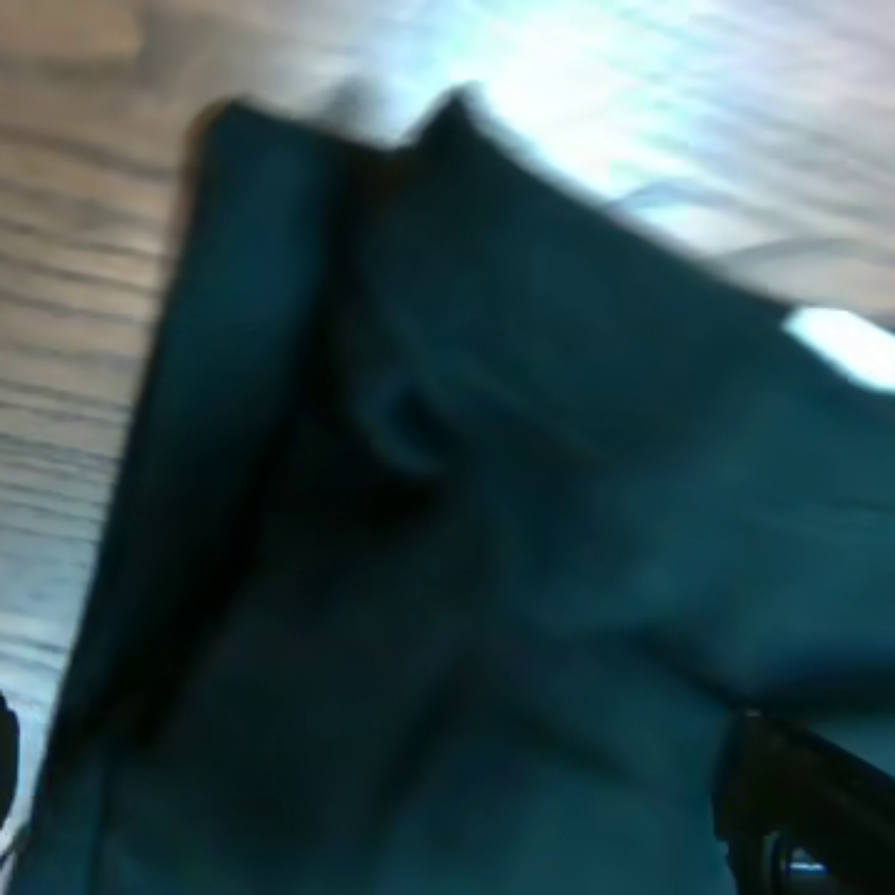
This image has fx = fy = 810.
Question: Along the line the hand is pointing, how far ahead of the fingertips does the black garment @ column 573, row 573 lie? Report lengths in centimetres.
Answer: Roughly 8.2 centimetres

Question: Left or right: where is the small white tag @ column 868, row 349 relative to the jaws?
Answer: Right

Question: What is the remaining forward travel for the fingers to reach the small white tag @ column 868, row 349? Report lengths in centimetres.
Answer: Roughly 9.7 centimetres

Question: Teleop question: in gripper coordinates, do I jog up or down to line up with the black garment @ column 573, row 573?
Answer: Down

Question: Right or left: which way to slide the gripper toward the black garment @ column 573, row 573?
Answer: Right

